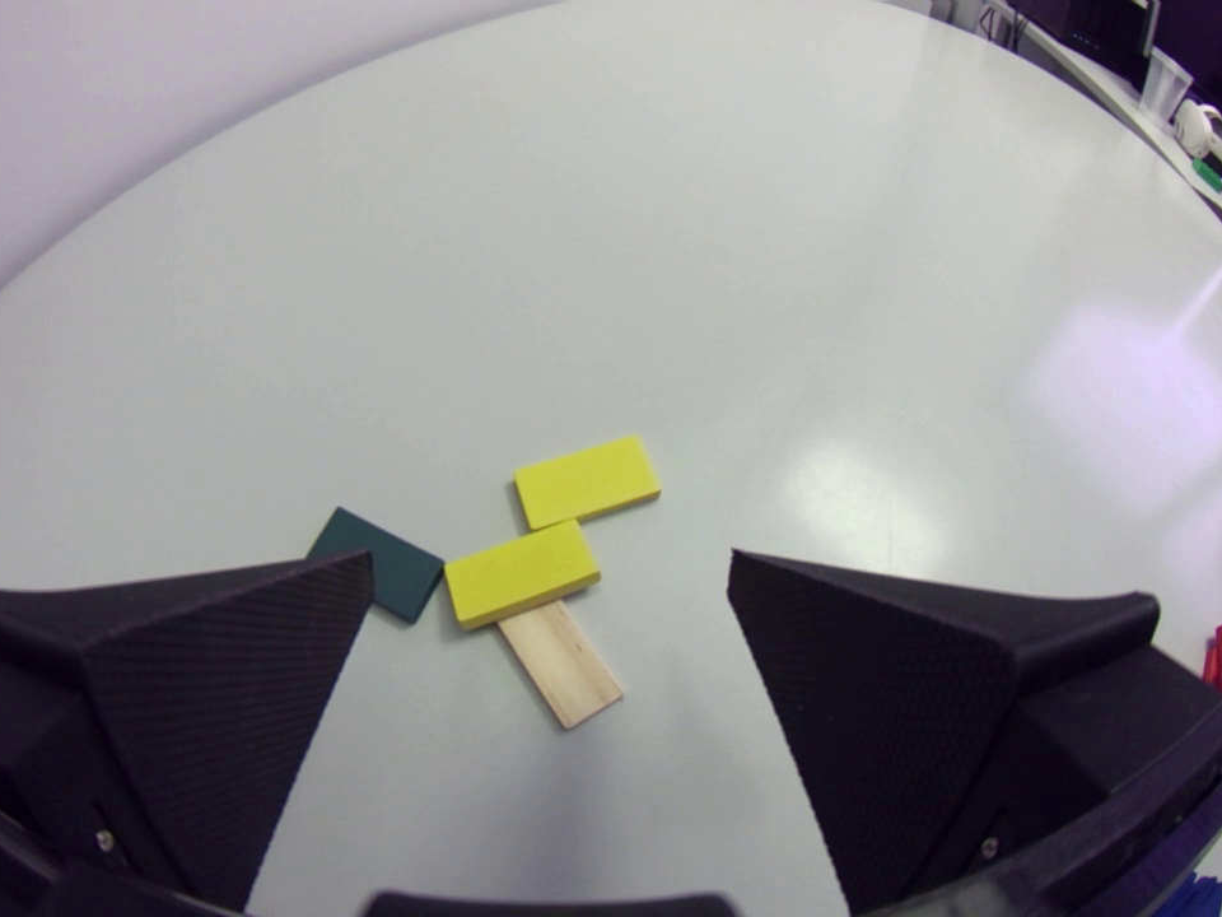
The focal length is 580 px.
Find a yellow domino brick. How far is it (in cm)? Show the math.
Pixel: (528, 571)
Edges: (452, 598), (589, 550)
Apparent size = √((589 - 452)² + (598 - 550)²) = 145 px
True size ≈ 4.2 cm
Depth = focal length · true size / apparent size = 580 · 4.2 / 145 = 16.8 cm
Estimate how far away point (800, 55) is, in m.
0.373
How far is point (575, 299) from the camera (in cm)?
22.8
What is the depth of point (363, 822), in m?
0.129
